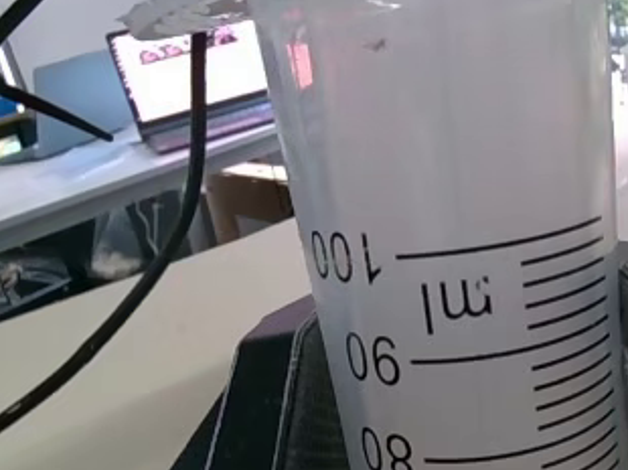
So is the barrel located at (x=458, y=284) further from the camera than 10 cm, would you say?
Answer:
No
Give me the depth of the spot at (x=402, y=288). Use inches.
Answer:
About 2.8 in.
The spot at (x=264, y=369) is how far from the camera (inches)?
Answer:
Close to 3.1 in.
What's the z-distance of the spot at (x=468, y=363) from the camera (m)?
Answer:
Estimated at 0.071 m.
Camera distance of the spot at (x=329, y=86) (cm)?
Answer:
The spot at (x=329, y=86) sits about 7.3 cm away.
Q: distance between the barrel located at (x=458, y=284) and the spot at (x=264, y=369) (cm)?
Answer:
2.1 cm
